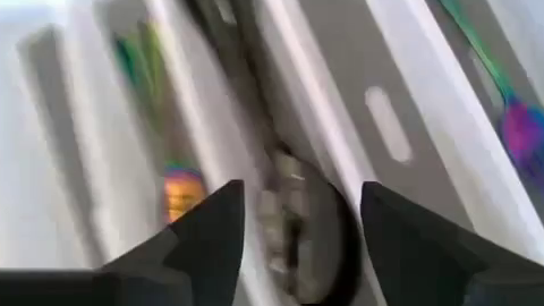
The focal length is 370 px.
Query: Assess if the dark spoon at (296,232) is at a larger distance from the camera than the spot at pixel (45,117).
Result: no
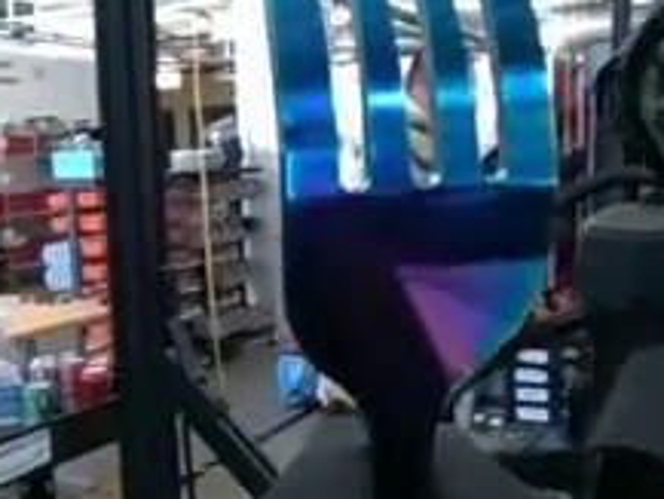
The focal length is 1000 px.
Query: Assess if the spot at pixel (644,488) is at a larger distance from the camera than the spot at pixel (108,16).
Result: no
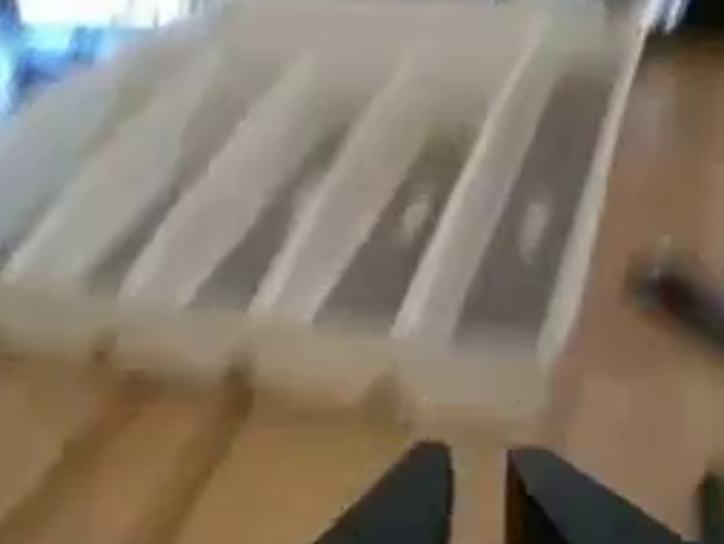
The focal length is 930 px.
Query: Assess if the spot at pixel (407,61) is at a larger distance from the camera than the spot at pixel (387,247).
Result: yes
